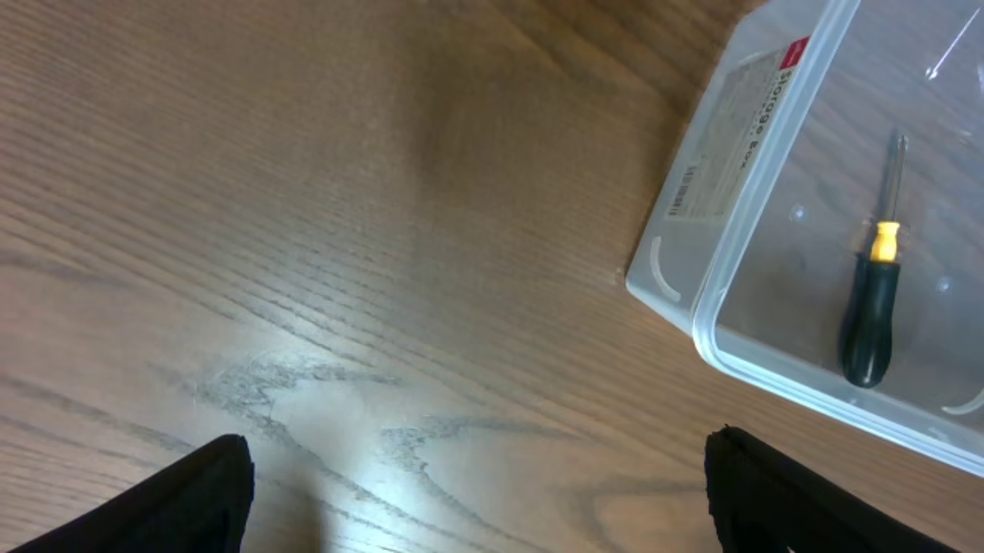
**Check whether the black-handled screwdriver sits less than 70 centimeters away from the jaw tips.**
Yes

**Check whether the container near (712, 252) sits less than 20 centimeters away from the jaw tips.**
Yes

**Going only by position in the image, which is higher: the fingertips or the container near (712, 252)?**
The container near (712, 252)

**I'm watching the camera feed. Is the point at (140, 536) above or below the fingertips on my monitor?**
Below

